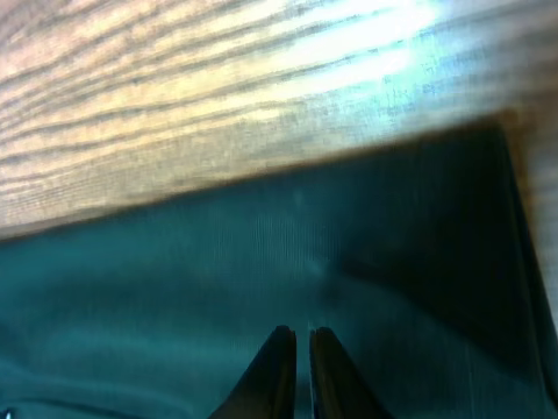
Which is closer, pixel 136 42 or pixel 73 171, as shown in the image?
pixel 136 42

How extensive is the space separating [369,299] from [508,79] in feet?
0.251

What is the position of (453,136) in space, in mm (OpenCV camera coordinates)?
(45, -19, 95)

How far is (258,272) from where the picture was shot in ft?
0.469

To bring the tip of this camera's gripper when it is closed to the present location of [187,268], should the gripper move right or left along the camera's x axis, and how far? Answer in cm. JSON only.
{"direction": "left", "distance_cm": 4.3}

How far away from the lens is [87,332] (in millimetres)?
210

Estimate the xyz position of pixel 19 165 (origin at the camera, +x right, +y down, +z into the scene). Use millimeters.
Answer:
(-127, -21, 191)

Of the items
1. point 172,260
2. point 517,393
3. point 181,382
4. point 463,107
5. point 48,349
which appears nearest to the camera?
point 463,107

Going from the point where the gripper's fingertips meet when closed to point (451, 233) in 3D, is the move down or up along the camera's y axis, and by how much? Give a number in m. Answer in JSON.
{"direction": "up", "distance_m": 0.028}

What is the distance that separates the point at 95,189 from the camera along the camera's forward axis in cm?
17.2

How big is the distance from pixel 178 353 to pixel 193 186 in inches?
3.35

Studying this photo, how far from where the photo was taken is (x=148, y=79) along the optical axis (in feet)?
0.431

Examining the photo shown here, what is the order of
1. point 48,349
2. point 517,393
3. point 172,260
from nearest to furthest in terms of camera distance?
point 517,393, point 172,260, point 48,349

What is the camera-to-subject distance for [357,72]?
9.9 centimetres

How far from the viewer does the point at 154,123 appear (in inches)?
5.49

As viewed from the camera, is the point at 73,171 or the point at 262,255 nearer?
the point at 262,255

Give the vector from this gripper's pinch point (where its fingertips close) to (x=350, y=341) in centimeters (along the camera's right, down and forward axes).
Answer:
(2.0, 1.3, 3.9)

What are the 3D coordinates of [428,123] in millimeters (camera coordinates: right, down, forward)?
(39, -23, 97)

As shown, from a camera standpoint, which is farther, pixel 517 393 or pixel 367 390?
pixel 517 393

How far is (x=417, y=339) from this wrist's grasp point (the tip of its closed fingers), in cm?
4.9

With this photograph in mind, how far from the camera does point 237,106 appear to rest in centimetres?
12.0

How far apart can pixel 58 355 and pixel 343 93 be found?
0.232 meters

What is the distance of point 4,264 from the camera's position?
0.229 meters

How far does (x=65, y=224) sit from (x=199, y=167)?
99 millimetres

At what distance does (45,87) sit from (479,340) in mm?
185

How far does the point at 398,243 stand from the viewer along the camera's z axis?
0.376ft

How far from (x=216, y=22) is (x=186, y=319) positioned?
0.396 ft
